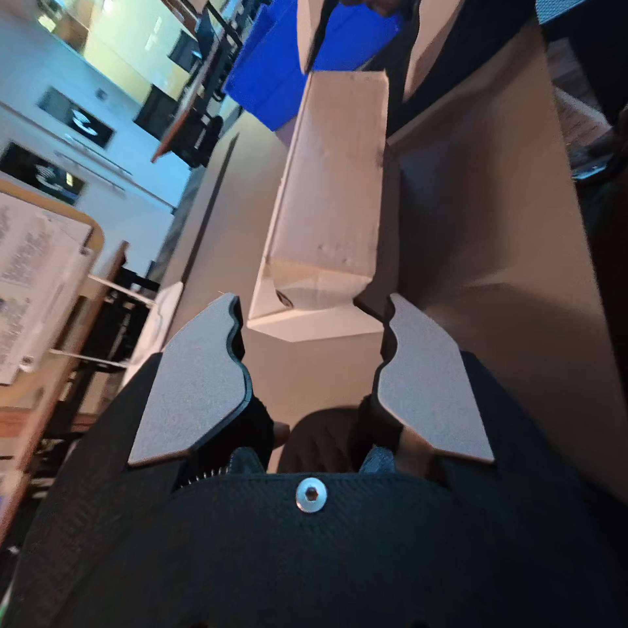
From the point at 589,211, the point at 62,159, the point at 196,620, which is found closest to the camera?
the point at 196,620

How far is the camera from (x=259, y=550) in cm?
4.3

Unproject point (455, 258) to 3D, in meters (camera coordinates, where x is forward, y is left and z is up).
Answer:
(0.171, -0.092, 0.036)

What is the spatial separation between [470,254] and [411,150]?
0.130 metres

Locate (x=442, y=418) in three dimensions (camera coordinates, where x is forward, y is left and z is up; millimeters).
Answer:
(67, -33, -27)

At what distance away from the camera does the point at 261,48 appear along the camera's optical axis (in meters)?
0.360

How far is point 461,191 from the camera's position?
0.186 m

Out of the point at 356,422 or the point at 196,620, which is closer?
the point at 196,620

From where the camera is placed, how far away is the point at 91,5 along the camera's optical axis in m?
3.682

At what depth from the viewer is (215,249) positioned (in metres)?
0.497

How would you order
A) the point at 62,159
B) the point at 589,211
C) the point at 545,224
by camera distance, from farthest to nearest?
the point at 62,159, the point at 589,211, the point at 545,224

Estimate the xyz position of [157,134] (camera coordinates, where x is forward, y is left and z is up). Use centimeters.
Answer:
(273.4, 162.4, 186.2)

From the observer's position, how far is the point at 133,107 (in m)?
4.460

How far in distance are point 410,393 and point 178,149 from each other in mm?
3387

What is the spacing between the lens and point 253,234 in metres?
0.404

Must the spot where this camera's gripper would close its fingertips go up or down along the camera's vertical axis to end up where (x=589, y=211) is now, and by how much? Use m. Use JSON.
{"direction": "up", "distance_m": 0.059}

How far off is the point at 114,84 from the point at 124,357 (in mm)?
5146

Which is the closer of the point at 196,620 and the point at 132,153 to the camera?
the point at 196,620

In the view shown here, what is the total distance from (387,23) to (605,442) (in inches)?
17.28

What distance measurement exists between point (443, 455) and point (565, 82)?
83.7cm

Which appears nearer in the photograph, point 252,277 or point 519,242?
point 519,242

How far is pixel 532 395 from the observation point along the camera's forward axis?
12.2cm

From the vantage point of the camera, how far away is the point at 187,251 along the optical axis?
62.6 centimetres

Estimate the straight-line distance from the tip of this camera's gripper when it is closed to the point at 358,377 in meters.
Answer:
0.078

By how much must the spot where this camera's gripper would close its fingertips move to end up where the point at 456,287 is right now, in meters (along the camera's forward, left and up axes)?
(0.021, -0.089, 0.007)

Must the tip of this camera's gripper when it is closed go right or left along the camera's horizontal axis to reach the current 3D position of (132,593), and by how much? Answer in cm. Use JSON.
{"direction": "left", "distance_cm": 2.6}

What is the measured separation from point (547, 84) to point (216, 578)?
28.4 centimetres
